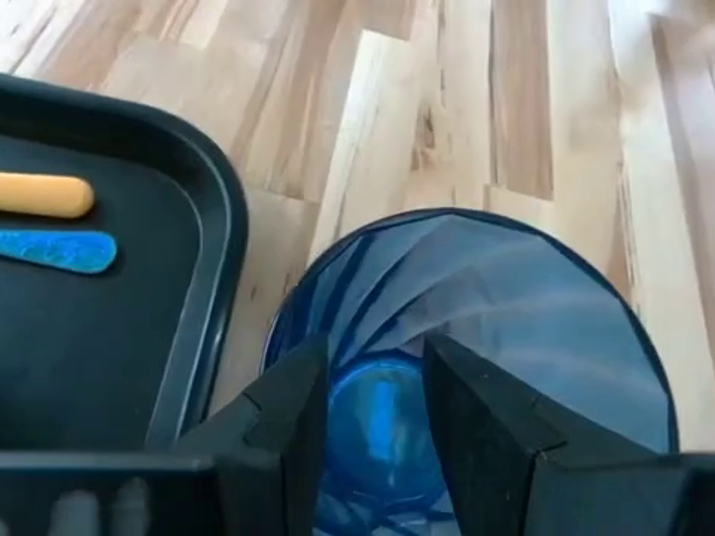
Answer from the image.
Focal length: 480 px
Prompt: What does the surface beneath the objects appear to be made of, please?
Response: It appears to be made of wood.

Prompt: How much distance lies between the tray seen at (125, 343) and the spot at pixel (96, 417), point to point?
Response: That's roughly 32mm.

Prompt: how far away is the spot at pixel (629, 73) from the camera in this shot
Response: 358mm from the camera.

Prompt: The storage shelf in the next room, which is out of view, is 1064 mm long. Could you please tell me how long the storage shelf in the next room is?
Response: 1064 mm

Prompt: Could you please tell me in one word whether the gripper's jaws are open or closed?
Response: Open

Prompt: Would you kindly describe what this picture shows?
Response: A dark gripper is positioned over a translucent blue bowl-like container on a wooden surface, beside a black tray holding an orange item and a blue item.

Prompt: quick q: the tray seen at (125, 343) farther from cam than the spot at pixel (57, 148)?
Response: No

